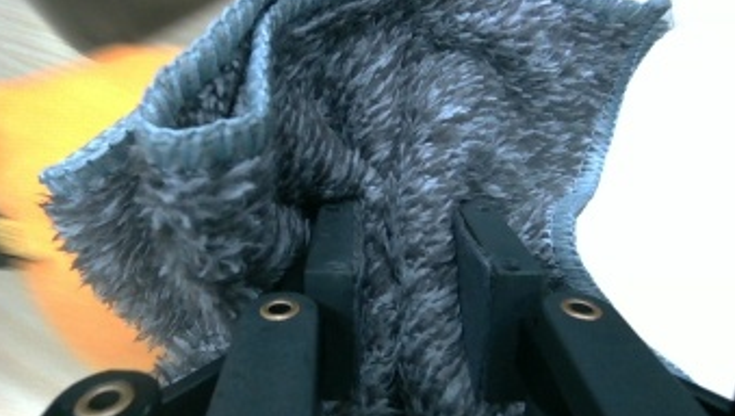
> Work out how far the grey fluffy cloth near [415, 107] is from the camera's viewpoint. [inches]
The camera is 4.5 inches from the grey fluffy cloth near [415, 107].
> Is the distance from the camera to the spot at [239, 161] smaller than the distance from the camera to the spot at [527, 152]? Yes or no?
yes
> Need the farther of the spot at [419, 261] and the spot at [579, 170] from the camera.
The spot at [579, 170] is further.
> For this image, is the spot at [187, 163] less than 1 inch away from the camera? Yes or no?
no
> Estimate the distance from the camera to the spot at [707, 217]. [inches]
The spot at [707, 217] sits about 9.5 inches away.
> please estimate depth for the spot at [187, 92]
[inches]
3.0 inches from the camera.
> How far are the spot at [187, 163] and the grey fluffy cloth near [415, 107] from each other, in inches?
Looks like 2.4 inches.
